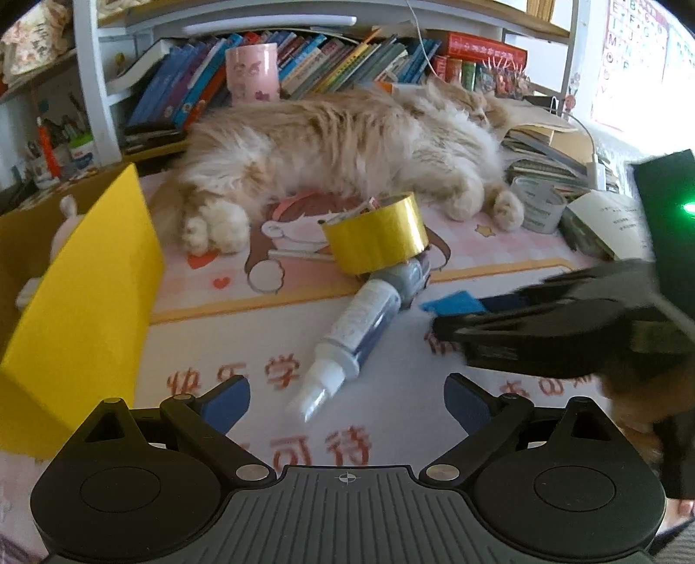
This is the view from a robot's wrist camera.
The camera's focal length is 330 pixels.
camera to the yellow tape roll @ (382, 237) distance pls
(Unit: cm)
23.4 centimetres
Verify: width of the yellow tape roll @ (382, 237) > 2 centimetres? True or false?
True
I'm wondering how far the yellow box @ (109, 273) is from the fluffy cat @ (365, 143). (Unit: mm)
307 millimetres
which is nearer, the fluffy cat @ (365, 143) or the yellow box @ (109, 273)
The yellow box
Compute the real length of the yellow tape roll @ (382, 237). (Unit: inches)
2.9 inches
